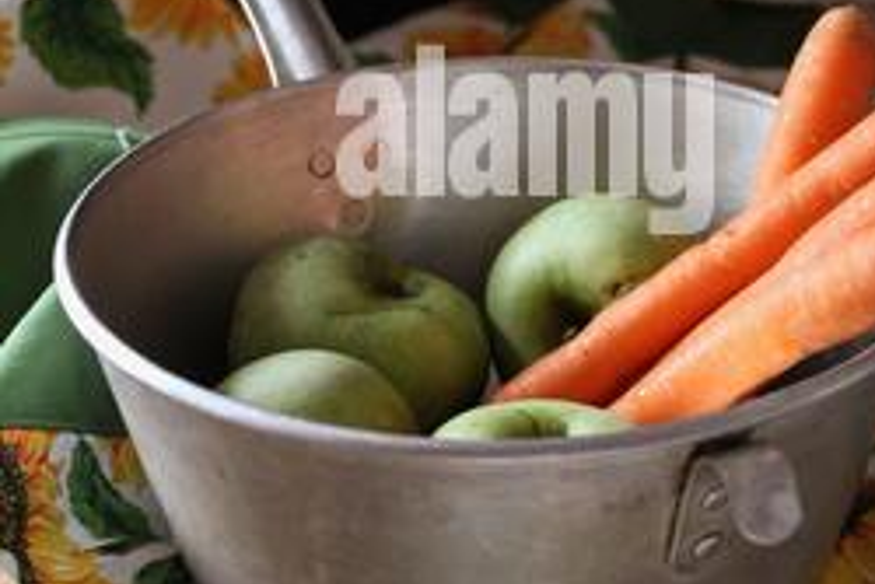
I'd like the distance from the camera to the metal bowl rim near (421, 442). (in millimetres) Answer in JSON.
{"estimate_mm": 816}
Give me the depth of the green apple near (365, 319). (in millimetres) Answer in JSON.
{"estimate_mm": 935}
Estimate the camera's range to the spot at pixel (607, 243). (in millimetres) Answer in JSON.
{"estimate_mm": 958}
From this vantage point, how far off is the spot at pixel (757, 354) (millimetres)? Answer in JSON.
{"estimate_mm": 880}
How do the orange carrot near (768, 232) and the spot at pixel (117, 82) compare, which is closer to the camera? Answer in JSON.
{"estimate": "orange carrot near (768, 232)"}
